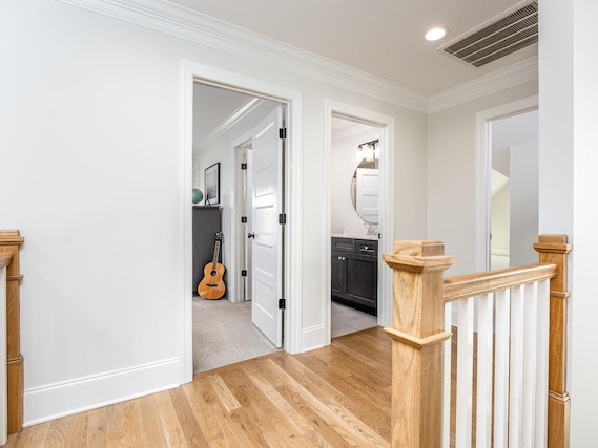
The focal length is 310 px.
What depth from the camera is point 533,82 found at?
2.62 meters

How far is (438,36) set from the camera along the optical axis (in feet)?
7.45

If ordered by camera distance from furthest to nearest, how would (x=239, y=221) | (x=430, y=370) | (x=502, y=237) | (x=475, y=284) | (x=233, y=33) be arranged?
1. (x=502, y=237)
2. (x=239, y=221)
3. (x=233, y=33)
4. (x=475, y=284)
5. (x=430, y=370)

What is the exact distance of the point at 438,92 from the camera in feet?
10.7

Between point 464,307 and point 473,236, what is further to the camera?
point 473,236

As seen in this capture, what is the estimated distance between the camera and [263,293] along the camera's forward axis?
9.85 ft

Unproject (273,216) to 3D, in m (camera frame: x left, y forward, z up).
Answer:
(0.22, 2.80, 0.07)

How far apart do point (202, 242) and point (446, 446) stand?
4.10 meters

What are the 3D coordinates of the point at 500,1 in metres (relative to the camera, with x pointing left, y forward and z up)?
(-1.25, 1.90, 1.38)

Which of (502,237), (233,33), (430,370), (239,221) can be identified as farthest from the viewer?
(502,237)

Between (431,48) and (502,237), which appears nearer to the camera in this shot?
(431,48)

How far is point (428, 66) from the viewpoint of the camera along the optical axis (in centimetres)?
273

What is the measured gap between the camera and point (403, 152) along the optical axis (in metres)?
3.27

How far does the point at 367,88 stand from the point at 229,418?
2.84 m

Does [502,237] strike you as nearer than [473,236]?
No

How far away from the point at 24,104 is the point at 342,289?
3.33m

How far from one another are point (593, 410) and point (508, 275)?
3.87ft

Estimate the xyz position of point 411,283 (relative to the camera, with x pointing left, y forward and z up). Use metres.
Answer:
(-0.29, 0.79, -0.15)

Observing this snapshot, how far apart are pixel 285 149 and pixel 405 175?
1391 mm

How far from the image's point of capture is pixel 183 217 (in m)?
2.10

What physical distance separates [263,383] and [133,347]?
0.84 meters

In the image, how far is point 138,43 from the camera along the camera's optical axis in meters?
1.97

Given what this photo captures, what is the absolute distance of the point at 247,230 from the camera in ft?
13.8
